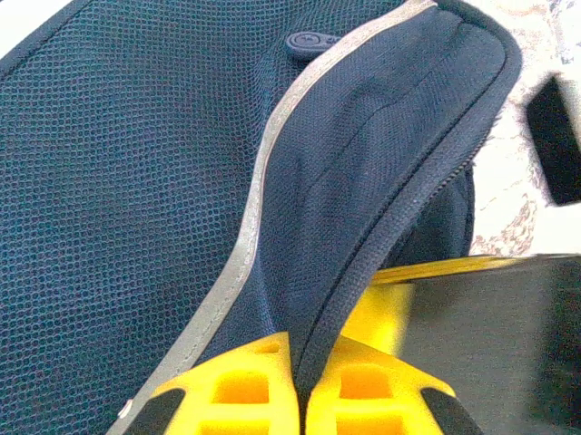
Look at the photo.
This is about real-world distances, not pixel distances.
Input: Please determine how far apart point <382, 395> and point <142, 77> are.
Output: 15.2 centimeters
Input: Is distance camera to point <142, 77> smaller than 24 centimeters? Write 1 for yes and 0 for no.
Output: 1
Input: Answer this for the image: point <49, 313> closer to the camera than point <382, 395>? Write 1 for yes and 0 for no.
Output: 0
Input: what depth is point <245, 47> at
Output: 16.8 centimeters
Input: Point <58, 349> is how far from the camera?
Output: 12.1 centimeters
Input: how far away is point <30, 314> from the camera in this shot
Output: 12.3 centimeters
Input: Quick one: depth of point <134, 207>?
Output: 13.8 centimeters
